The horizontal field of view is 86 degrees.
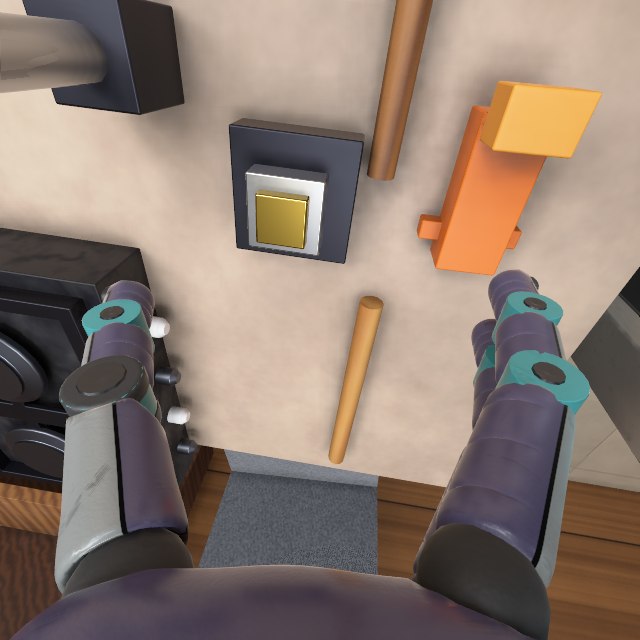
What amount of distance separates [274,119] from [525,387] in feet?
1.122

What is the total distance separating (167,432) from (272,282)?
354 millimetres

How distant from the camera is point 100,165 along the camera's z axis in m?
0.376

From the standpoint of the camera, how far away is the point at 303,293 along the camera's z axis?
0.446 metres

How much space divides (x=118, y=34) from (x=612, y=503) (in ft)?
8.267

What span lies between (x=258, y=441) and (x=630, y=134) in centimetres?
67.7

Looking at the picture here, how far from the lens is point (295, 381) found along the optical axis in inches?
21.76

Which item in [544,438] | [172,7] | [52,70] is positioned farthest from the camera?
[172,7]

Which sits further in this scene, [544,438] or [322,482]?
[322,482]

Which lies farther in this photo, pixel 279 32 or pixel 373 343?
pixel 373 343

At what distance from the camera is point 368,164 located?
0.317m

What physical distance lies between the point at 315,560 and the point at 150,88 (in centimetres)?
122.7

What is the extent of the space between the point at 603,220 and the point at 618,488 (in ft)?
7.288

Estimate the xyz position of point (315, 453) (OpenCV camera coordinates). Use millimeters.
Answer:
(-9, 264, 675)

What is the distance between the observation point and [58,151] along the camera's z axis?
0.373 meters

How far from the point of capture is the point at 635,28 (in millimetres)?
259

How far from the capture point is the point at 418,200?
14.00 inches

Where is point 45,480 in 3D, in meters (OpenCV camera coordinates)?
(-0.519, 0.304, 0.646)

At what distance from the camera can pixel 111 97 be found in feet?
0.855

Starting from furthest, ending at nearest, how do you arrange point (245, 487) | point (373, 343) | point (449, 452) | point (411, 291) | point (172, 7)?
point (245, 487) → point (449, 452) → point (373, 343) → point (411, 291) → point (172, 7)

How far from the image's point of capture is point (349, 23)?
27.8cm

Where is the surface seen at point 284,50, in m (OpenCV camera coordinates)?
(-0.031, -0.232, 0.294)

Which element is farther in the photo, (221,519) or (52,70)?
(221,519)
